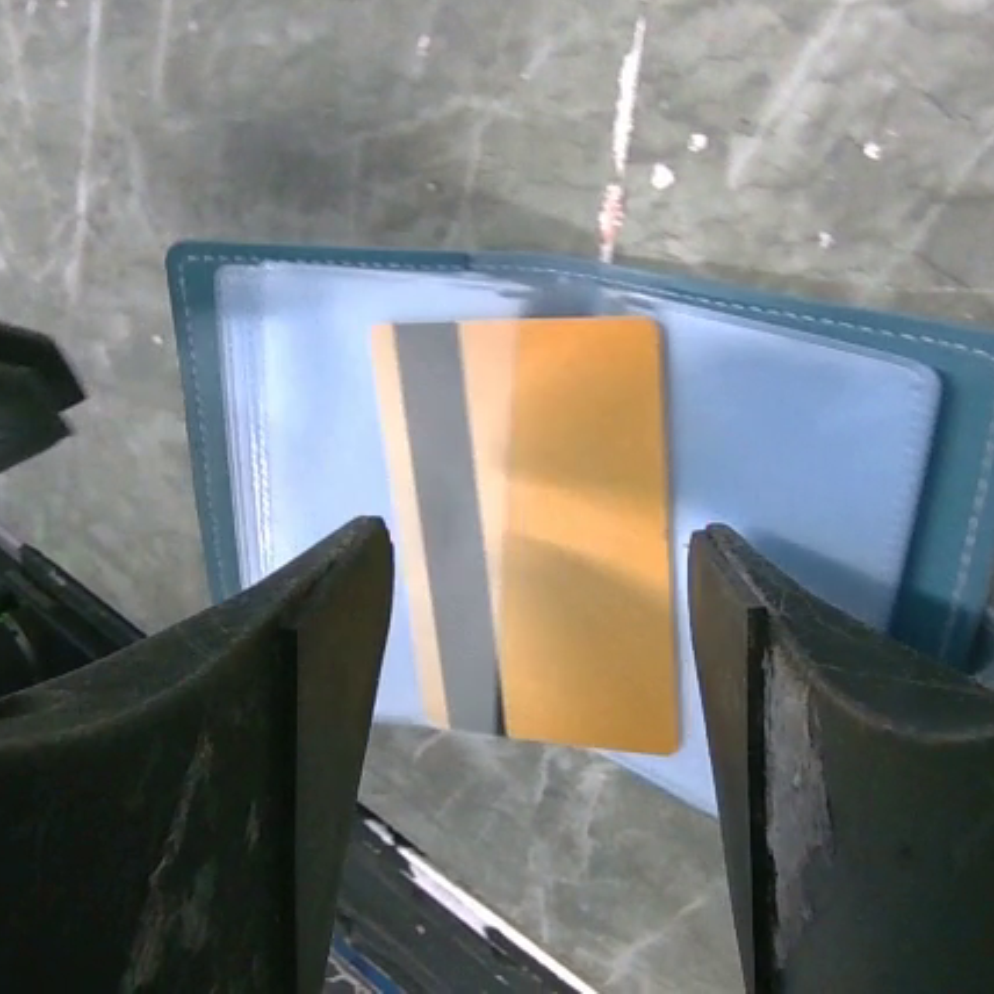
For the fingertips to be even with the orange-tan card at (523,426), the arm must advance 2.3 centimetres.
In the left-right direction, the orange-tan card at (523,426) is displaced from the claw by 0.6 centimetres left.
